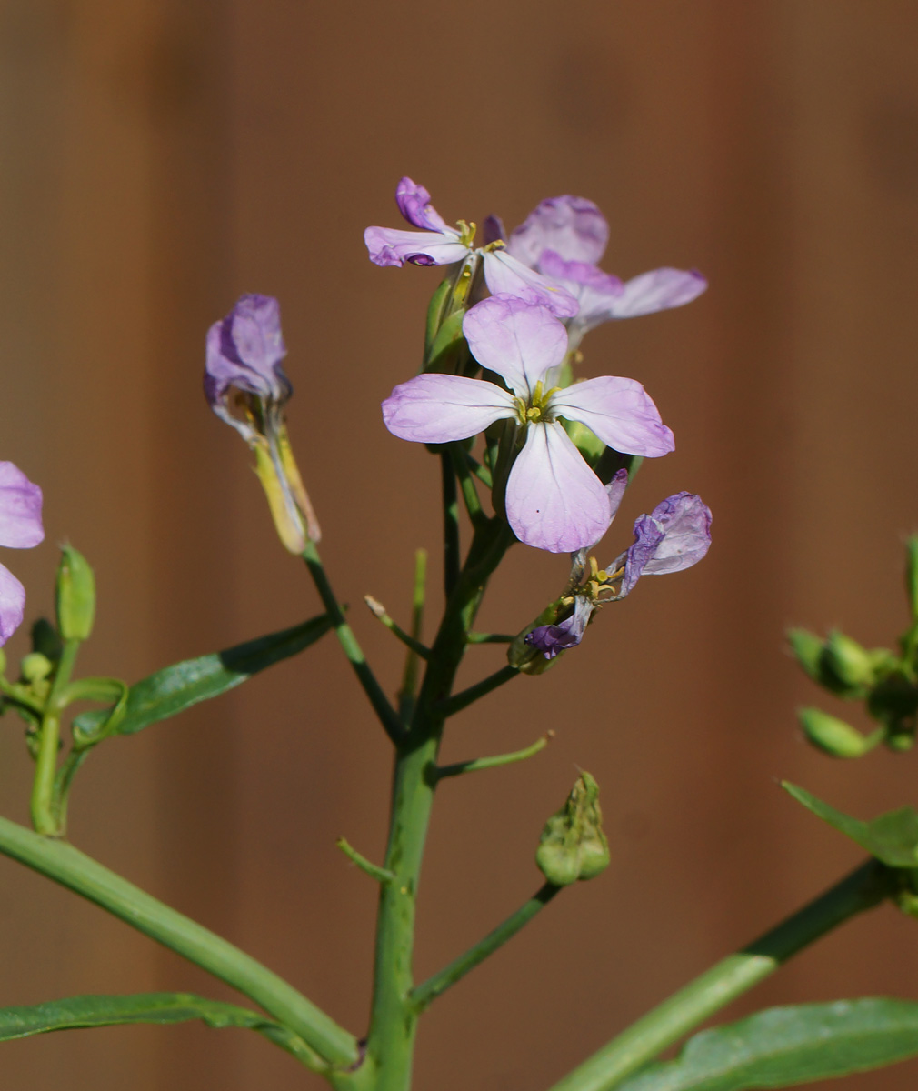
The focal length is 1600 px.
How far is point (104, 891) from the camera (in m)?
0.12
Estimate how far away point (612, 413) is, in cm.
11.5
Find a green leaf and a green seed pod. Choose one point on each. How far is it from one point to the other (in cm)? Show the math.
Green leaf: at (204, 677), depth ≈ 12.9 cm
Green seed pod: at (574, 836), depth ≈ 11.5 cm
Offset in the image plane ≈ 3.1 cm
Depth offset = 12.9 - 11.5 = 1.4 cm
Straight-line distance = √(offset in the image plane² + depth offset²) = √(3.1² + 1.4²) = 3.4 cm
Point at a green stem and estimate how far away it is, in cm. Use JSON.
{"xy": [351, 645], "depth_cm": 12.1}
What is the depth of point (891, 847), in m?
0.12
